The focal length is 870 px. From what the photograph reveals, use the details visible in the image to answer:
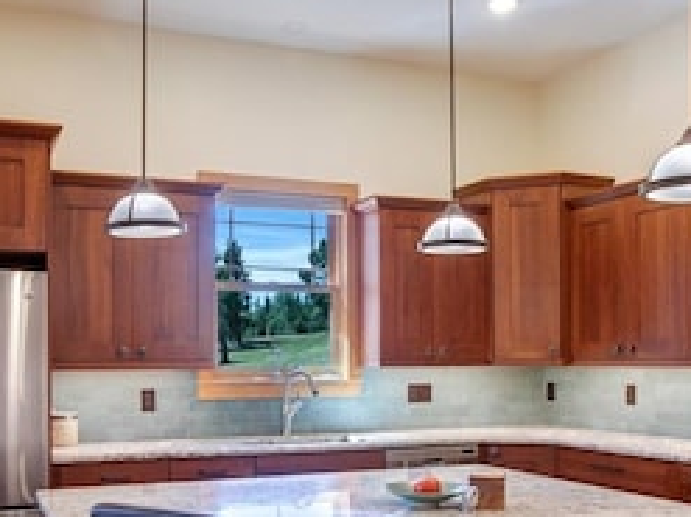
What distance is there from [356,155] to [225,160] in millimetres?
853

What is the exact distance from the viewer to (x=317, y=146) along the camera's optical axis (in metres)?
5.40

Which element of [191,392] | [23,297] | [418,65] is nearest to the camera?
[23,297]

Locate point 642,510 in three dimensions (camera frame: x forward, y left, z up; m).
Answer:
(2.47, -0.85, -0.73)

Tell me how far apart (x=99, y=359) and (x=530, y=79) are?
3473 mm

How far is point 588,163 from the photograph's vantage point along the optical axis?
563cm

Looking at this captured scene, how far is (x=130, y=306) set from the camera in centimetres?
442

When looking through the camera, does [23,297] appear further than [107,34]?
No

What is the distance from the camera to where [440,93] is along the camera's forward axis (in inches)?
228

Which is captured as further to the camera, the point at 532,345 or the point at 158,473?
the point at 532,345

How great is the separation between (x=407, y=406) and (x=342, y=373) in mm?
468

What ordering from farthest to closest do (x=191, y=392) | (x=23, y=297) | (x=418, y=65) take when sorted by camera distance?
1. (x=418, y=65)
2. (x=191, y=392)
3. (x=23, y=297)

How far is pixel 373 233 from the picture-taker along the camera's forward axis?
17.1ft

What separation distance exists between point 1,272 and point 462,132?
125 inches

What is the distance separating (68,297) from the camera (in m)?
4.31

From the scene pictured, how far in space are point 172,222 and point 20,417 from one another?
1492 millimetres

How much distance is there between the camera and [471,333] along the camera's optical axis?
5.23 m

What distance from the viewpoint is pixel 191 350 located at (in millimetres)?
4540

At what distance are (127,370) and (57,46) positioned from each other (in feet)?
5.89

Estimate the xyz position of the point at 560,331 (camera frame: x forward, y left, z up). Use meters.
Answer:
(5.07, -1.25, -0.44)

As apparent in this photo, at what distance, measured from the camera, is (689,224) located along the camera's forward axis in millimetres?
4439

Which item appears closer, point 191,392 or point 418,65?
point 191,392

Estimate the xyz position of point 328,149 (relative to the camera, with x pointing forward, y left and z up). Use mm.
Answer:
(5428, 109, 651)
